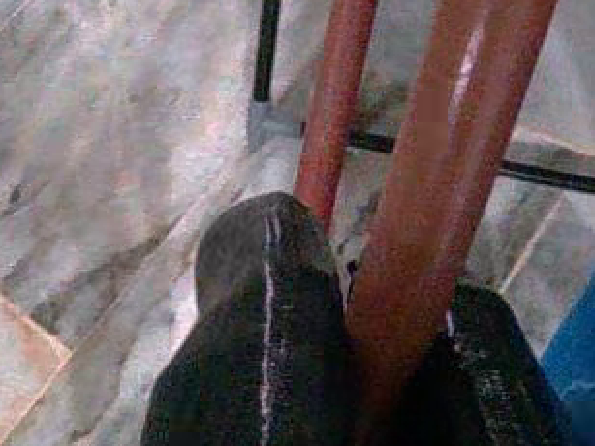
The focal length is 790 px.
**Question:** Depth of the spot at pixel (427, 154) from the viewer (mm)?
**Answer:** 62

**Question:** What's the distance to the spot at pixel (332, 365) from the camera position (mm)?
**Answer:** 61

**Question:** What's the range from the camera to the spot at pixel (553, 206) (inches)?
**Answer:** 32.9

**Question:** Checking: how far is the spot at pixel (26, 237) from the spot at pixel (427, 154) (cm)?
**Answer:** 77.6

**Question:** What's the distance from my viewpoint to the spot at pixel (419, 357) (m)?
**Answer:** 0.068

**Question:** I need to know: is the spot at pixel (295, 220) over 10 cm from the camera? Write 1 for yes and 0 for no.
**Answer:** 0

